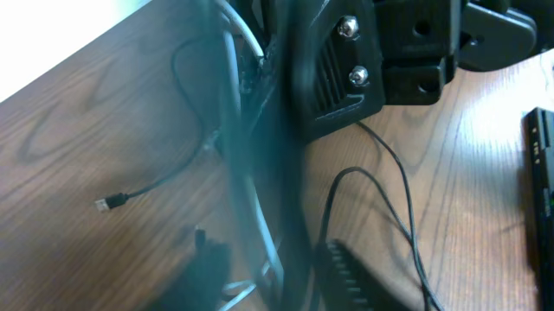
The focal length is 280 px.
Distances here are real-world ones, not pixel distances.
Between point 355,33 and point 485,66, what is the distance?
0.116 metres

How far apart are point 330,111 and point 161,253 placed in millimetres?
270

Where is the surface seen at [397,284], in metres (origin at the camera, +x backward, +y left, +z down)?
(-0.315, -0.134, 0.145)

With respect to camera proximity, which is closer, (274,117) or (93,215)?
(274,117)

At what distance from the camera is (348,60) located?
11.6cm

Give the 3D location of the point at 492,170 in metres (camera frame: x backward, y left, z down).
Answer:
(-0.419, -0.320, 0.022)

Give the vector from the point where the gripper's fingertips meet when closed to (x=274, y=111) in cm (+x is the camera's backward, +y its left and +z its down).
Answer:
(-0.4, 0.1, -5.0)

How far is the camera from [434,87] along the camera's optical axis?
12.3 cm

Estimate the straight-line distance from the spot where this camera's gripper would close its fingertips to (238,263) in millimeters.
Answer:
234

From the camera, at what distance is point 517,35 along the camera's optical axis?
0.500 feet

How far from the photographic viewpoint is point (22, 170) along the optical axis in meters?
0.341

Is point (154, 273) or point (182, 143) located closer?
point (154, 273)

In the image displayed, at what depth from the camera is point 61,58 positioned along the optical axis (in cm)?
45.0

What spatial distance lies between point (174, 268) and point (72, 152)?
0.688ft

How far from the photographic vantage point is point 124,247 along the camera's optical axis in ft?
1.000

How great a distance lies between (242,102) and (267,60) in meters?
0.020

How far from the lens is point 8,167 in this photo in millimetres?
342

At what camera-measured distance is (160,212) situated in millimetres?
331

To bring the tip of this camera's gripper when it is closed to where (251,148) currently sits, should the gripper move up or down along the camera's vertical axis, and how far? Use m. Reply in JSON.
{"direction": "up", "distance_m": 0.036}

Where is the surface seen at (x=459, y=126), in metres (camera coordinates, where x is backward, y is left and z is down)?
(-0.462, -0.298, -0.049)

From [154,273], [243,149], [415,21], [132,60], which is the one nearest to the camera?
[243,149]

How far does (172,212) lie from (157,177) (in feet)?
0.174

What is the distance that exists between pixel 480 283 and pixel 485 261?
0.030 metres

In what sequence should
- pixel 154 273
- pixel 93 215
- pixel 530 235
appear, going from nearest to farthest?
pixel 154 273
pixel 93 215
pixel 530 235

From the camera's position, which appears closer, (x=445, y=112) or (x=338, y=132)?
(x=338, y=132)

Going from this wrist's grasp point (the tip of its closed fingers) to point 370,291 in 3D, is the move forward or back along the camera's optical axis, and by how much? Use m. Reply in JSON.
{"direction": "back", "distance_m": 0.034}

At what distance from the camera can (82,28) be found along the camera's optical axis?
463 mm
